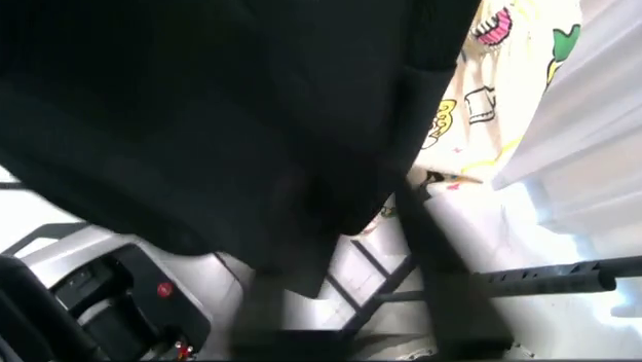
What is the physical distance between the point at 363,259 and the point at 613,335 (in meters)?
0.978

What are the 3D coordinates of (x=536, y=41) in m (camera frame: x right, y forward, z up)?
(0.115, 0.177, 0.075)

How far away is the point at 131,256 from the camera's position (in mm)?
730

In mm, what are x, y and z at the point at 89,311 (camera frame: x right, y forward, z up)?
(-495, 701, -278)

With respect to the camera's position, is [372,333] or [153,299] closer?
[153,299]

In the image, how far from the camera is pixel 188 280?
2.444 ft

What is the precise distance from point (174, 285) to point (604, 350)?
1.469m

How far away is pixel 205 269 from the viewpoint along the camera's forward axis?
76.0cm

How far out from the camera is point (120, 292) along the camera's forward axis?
71.3 centimetres

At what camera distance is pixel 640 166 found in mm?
959

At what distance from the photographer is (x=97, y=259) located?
28.52 inches

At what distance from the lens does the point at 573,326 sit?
1199 millimetres

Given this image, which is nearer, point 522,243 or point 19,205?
point 19,205

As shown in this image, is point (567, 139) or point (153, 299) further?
point (567, 139)

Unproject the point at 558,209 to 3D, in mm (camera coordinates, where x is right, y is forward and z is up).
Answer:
(918, 1280, -110)

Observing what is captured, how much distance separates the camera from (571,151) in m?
1.086

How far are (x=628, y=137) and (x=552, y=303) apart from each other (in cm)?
63.5

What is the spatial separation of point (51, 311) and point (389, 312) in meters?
0.925

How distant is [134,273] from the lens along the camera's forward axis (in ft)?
2.369

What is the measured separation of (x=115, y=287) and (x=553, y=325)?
140.0 centimetres

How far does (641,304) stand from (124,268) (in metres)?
1.737
